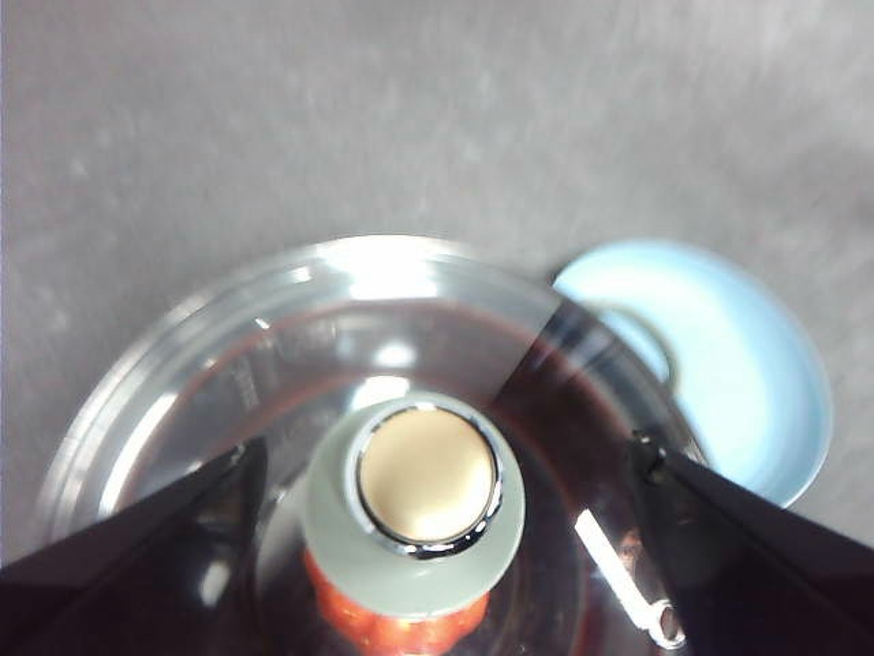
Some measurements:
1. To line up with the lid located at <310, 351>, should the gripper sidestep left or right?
left
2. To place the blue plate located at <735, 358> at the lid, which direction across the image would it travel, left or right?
left
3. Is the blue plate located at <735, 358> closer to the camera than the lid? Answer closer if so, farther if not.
farther
